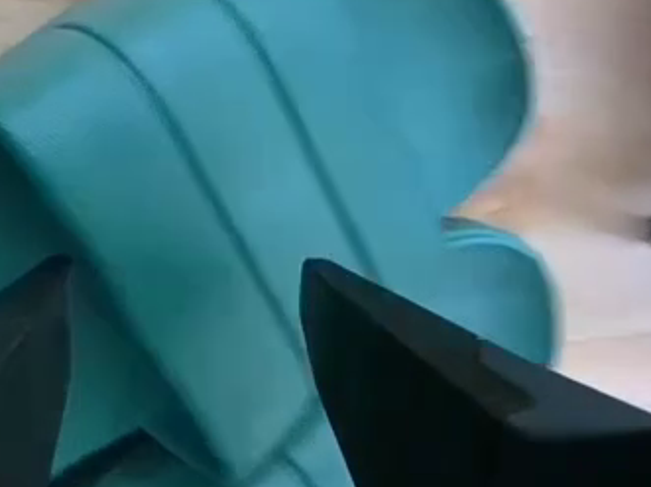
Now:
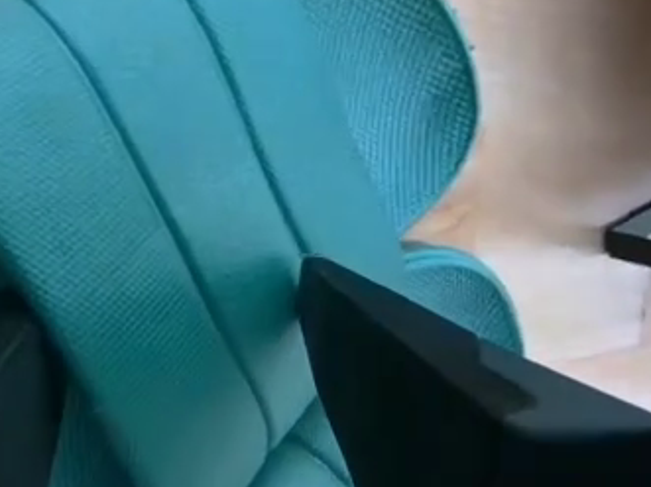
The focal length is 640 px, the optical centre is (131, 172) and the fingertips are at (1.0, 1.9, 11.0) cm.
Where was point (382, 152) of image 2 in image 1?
[434, 142]
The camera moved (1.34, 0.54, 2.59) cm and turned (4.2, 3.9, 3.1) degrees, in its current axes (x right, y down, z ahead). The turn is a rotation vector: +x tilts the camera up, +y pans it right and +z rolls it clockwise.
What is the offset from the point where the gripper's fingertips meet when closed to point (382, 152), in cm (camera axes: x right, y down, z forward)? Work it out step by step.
Match in image 1: (434, 142)
Lens distortion: small
With the camera's turn undone = (434, 142) rotated by (-4.2, -3.9, -3.1) degrees = (381, 174)
Parallax in y = 174 − 152 = 22 px
Pixels from centre = 174 − 172 = 2 px
Depth = (focal length × move down − pixels from centre × move ahead) / parallax = (640 × 0.54 − 2 × 2.59) / 22 = (345.6 − 5.18) / 22 = 340.42 / 22 = 15.5 cm
Right of the camera = (x − centre x) × depth / focal length = (382 − 131) × 15.5 / 640 = 6.1 cm
Down from the camera = (y − centre y) × depth / focal length = (152 − 172) × 15.5 / 640 = -0.5 cm
From the fingertips = (right, down, depth) − fingertips = (6.1, -0.5, 15.5) − (1.0, 1.9, 11.0) = (5.1, -2.4, 4.5) cm
Would the fingertips close on that exact spot? no
